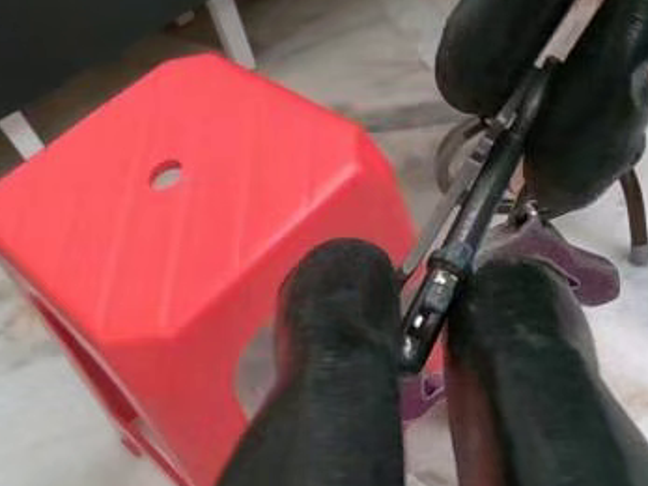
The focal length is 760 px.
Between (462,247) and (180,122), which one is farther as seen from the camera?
(180,122)

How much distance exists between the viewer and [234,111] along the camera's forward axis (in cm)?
65.7

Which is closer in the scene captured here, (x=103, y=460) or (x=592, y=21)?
(x=592, y=21)

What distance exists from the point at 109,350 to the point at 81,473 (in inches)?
20.91

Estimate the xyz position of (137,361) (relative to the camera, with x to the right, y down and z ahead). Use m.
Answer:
(-0.126, 0.081, 0.520)

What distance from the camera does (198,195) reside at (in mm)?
597

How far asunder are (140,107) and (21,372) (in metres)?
0.586

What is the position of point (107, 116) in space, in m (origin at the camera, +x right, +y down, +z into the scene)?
(-0.194, -0.113, 0.698)

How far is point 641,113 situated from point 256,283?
0.452 m

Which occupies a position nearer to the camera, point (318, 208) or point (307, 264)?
point (307, 264)

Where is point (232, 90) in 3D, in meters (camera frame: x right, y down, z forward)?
(-0.080, -0.133, 0.677)

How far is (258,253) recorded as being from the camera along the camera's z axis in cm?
54.5

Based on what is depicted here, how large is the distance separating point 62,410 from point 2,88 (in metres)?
0.450

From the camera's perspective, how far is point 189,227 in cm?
57.7

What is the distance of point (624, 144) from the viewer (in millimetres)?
109

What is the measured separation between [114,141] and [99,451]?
0.494 metres

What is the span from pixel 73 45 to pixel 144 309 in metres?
0.693

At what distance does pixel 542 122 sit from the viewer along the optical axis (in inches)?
4.23

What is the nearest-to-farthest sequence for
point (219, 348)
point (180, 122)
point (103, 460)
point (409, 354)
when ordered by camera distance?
point (409, 354), point (219, 348), point (180, 122), point (103, 460)

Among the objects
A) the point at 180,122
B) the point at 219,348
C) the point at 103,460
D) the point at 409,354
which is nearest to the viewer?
the point at 409,354

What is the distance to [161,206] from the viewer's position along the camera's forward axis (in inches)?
23.61

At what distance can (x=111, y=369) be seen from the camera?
20.85 inches

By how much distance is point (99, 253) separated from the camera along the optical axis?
1.914 feet
